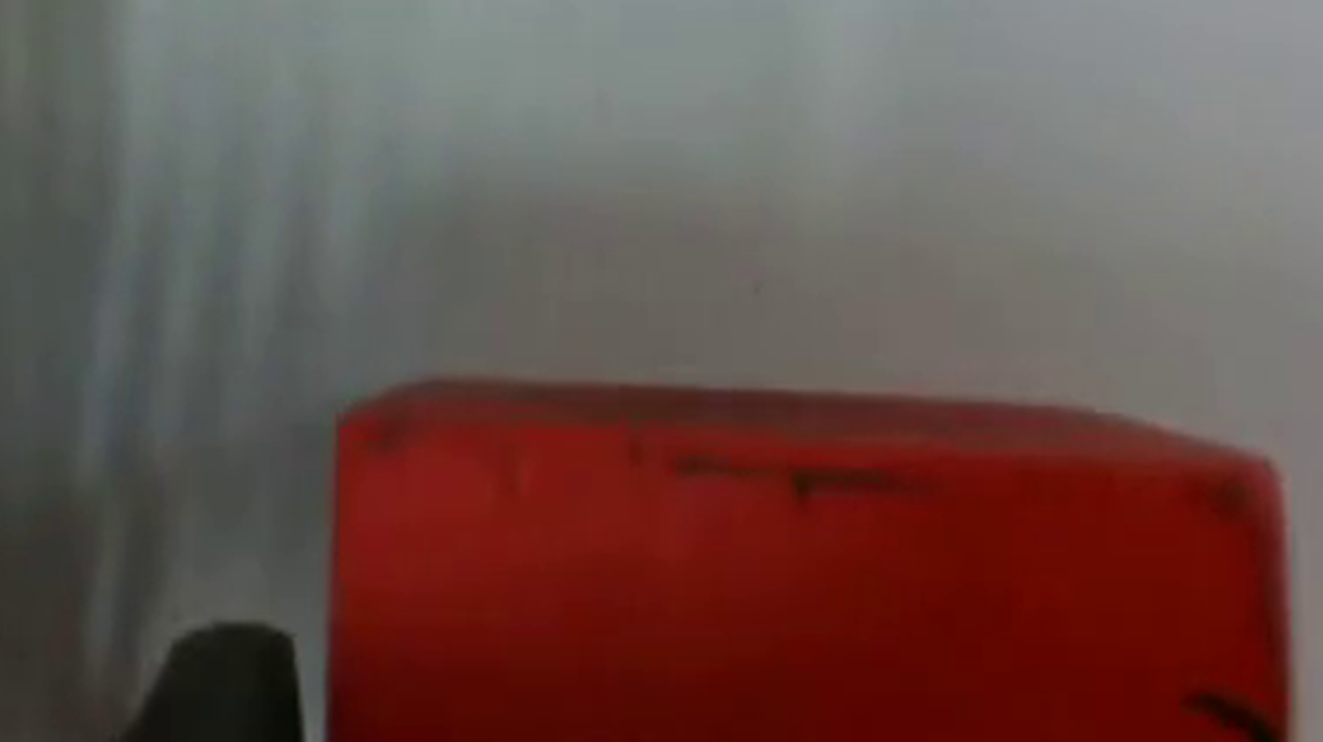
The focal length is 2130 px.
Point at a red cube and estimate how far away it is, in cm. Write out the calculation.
Position in the image: (764, 684)
Endpoints: (330, 679), (1286, 679)
Span in the image = 1286 − 330 = 956 px
True span ≈ 4.5 cm
Depth = focal length × true span / span in the image = 2130 × 4.5 / 956 = 10.0 cm
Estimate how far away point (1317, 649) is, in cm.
14.3
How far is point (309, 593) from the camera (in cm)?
15.1
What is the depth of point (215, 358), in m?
0.153
